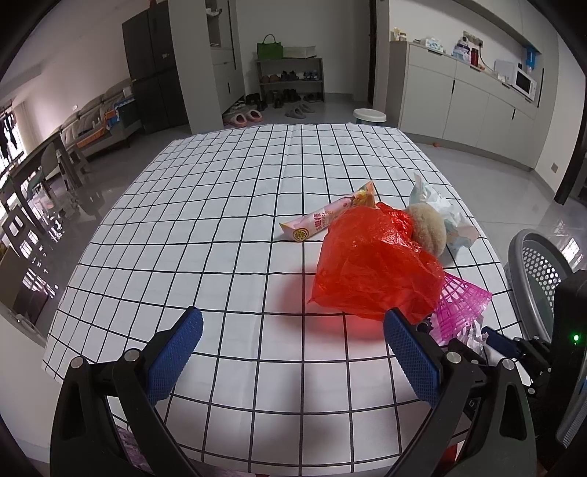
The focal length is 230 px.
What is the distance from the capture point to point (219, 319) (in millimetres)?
207

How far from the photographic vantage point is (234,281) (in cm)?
23.6

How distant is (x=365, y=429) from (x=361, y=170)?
1.255 ft

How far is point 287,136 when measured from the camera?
49.3 centimetres

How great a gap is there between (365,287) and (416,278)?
0.112 ft

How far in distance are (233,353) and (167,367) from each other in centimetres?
12.7

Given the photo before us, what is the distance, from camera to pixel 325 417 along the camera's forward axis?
14.1cm

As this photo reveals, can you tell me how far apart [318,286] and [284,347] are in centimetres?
6.8

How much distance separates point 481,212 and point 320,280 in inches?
52.54

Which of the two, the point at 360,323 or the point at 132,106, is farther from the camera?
the point at 132,106

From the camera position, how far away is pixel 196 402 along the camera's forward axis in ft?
0.484

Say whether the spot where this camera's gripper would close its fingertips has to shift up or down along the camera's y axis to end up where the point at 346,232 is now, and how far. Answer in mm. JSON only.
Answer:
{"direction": "up", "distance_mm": 43}

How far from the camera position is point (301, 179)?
1.169ft

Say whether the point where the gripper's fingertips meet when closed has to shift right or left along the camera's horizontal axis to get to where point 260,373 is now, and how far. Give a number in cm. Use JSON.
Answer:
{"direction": "left", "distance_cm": 2.9}

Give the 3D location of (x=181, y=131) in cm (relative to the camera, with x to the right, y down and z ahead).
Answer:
(-127.7, -130.0, 209.2)

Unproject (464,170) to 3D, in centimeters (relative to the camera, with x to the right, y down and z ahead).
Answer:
(126.3, -55.6, 124.7)

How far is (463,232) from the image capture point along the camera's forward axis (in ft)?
0.657

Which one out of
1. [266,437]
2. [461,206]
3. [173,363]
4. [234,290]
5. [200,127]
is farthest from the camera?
[200,127]

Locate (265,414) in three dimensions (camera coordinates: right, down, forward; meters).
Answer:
(-0.023, 0.136, 0.144)

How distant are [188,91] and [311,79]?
1468 millimetres

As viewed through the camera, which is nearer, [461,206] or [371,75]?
[461,206]

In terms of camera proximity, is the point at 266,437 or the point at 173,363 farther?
the point at 266,437

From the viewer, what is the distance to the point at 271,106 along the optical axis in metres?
2.300

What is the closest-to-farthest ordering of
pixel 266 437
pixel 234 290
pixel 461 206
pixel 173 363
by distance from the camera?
1. pixel 173 363
2. pixel 266 437
3. pixel 234 290
4. pixel 461 206

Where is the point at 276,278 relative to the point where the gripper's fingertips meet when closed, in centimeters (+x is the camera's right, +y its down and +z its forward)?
(-1.8, 0.0, 10.7)

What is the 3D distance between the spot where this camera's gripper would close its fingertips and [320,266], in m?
0.045

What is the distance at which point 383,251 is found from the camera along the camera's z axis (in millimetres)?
124
